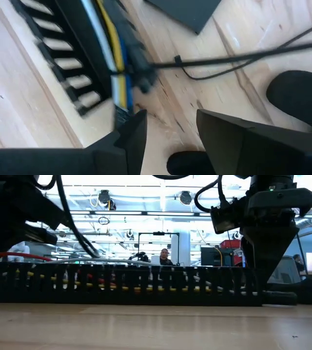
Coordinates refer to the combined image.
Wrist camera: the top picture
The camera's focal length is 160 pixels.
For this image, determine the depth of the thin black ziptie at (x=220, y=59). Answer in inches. It's roughly 4.7 inches from the lens.
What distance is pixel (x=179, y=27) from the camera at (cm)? Its depth is about 11.9 centimeters.
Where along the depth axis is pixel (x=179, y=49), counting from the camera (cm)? 12.2 centimeters or so.
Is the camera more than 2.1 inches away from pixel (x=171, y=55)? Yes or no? yes
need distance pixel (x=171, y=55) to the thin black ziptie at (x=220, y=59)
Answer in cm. I get 3.7 centimeters.
